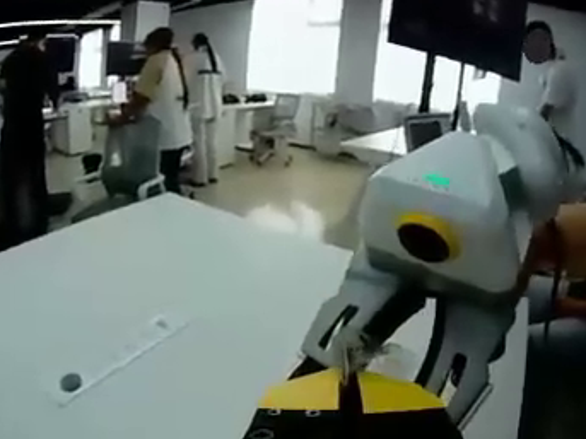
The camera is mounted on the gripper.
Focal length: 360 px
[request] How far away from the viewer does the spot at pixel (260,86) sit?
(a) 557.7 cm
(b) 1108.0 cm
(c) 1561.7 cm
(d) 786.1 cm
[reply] a
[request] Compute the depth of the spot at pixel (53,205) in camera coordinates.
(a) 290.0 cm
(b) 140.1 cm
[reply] a
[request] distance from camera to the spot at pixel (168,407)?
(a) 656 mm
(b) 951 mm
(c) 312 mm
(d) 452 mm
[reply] d
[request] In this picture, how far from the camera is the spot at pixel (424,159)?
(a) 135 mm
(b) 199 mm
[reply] a
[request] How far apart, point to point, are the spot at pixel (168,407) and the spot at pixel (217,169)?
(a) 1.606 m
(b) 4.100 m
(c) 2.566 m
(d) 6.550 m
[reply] b
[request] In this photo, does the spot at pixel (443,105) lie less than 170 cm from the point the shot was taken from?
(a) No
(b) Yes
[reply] a
